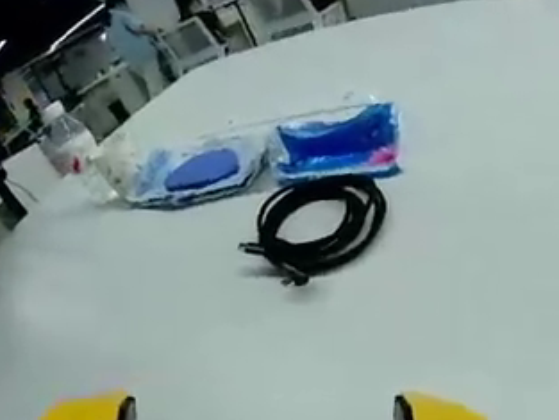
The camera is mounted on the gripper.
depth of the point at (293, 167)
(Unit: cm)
around 38.8cm
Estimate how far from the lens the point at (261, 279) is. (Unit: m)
around 0.285m
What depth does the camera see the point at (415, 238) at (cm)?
around 25.7cm
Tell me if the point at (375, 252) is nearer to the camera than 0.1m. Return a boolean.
false
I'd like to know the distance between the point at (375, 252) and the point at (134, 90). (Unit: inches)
around 174.6in
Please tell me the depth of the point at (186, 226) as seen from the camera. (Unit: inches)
around 15.5in
